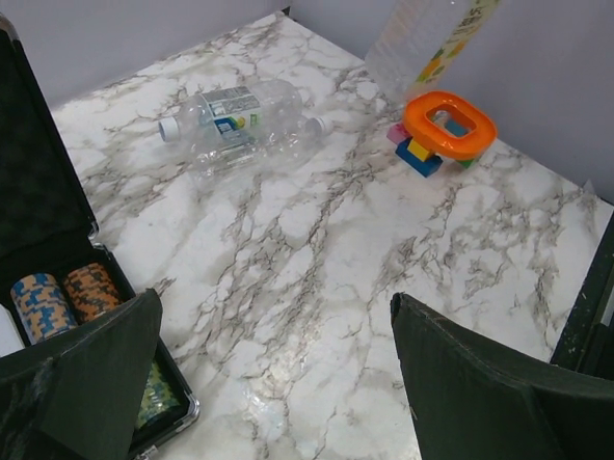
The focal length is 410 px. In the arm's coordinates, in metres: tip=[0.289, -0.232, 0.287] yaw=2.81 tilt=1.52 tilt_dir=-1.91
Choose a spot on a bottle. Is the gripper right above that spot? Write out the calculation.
Bottle: pixel (210, 114)
Where the gripper would land: (244, 453)
Gap right in the image ≈ -0.072 m
Gap up in the image ≈ 0.379 m
Image right, in the arm's axes = (cos(yaw), sin(yaw)) = (cos(2.81), sin(2.81)) = (-0.946, 0.326)
Image up, in the arm's axes = (-sin(yaw), cos(yaw)) = (-0.326, -0.946)
Move = gap right × image right + gap up × image up = -0.072 × (-0.946, 0.326) + 0.379 × (-0.326, -0.946) = (-0.055, -0.382) m
New position = tip + move = (0.289, -0.232) + (-0.055, -0.382) = (0.234, -0.614) m
Length of the move = √((-0.055)² + (-0.382)²) = 0.386 m
Lined up (within 0.02 m)? 0.386 ≥ 0.02, so no
